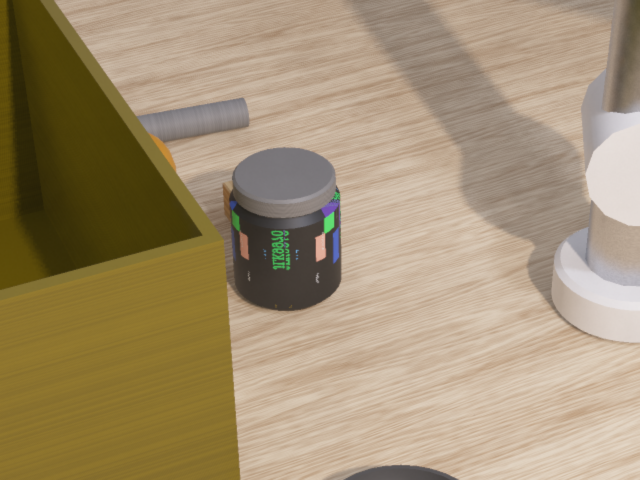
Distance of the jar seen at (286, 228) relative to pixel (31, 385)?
302 millimeters.
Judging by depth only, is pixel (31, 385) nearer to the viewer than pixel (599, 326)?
Yes.
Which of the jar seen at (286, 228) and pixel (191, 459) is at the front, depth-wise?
Pixel (191, 459).
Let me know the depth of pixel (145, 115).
1229 millimeters.
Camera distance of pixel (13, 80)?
1089 millimeters.
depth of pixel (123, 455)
790 millimeters.
